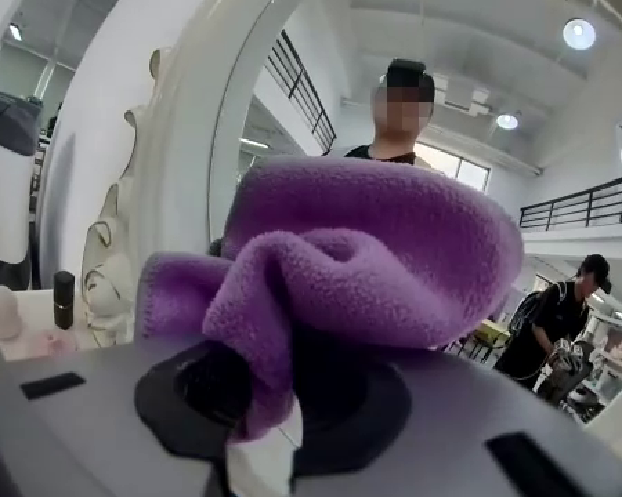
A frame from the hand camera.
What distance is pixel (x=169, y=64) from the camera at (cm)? 9.0
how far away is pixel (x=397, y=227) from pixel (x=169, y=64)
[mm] 177
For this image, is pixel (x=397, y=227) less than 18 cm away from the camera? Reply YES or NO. YES
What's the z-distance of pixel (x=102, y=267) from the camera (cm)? 12.8
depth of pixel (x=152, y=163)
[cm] 9.2
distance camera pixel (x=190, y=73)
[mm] 86
